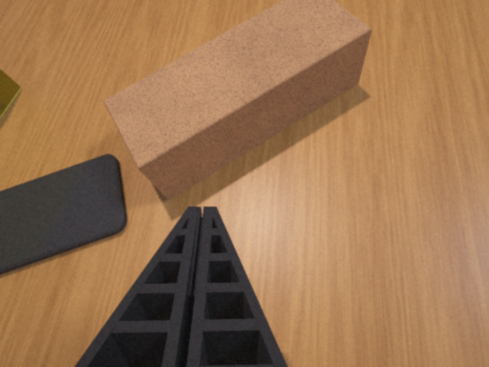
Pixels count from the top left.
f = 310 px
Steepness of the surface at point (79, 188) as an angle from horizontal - 0 degrees
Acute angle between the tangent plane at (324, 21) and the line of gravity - 90 degrees
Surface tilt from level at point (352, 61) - 90 degrees
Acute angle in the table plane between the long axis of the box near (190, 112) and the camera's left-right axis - 32 degrees
